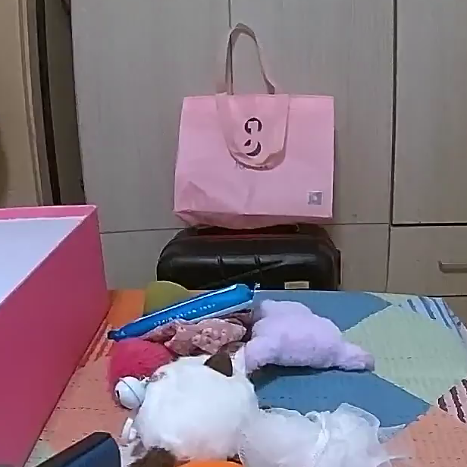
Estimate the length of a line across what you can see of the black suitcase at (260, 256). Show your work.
True size ≈ 35.7 cm
Endpoints: (160, 256), (340, 257)
Apparent size = √((340 − 160)² + (257 − 256)²) = 180 px
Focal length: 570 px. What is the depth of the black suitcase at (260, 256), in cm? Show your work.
Distance = focal length × true size ÷ apparent size = 570 × 35.7 ÷ 180 = 113.0 cm
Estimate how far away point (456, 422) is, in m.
0.406
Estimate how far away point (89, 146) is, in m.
1.170
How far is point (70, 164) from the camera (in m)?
1.284
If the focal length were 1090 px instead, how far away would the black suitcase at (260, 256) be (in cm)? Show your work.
Distance = focal length × true size ÷ apparent size = 1090 × 35.7 ÷ 180 = 216.2 cm
